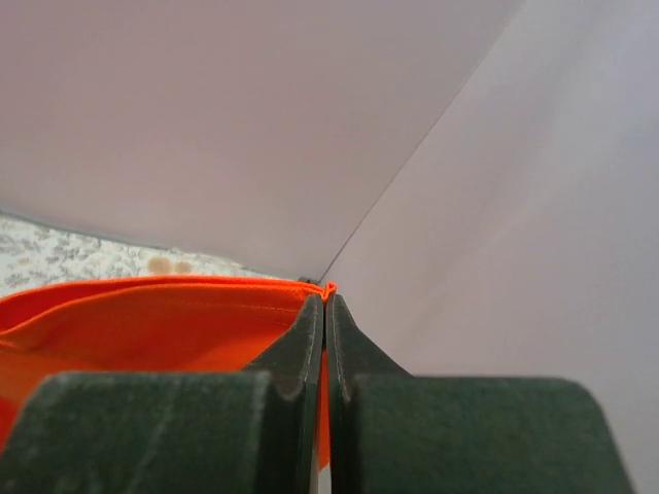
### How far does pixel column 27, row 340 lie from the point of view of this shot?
19.1 cm

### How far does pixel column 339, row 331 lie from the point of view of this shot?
10.3 cm

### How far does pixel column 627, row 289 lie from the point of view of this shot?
27.0 cm

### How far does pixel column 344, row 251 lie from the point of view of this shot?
76.3 cm

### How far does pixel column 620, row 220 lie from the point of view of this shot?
28.6 cm

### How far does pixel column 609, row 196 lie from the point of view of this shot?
29.8 cm

